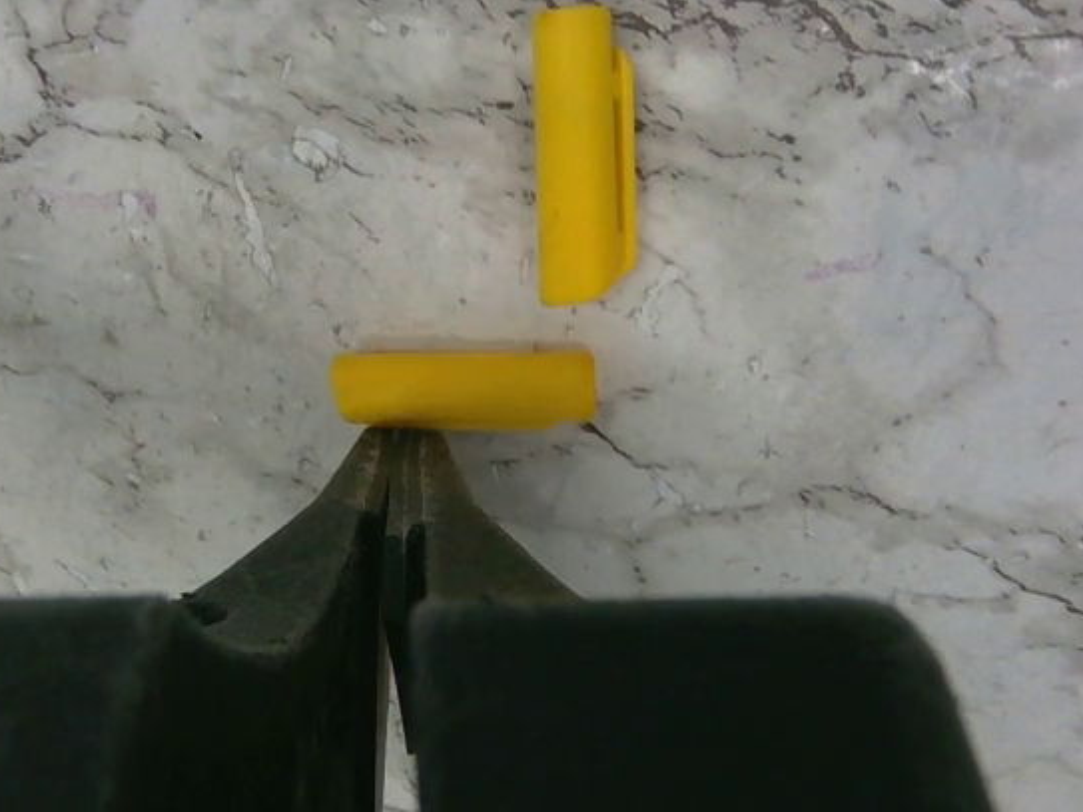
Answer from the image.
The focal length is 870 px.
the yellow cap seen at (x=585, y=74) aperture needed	1.4 centimeters
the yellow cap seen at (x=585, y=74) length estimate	4.0 centimeters
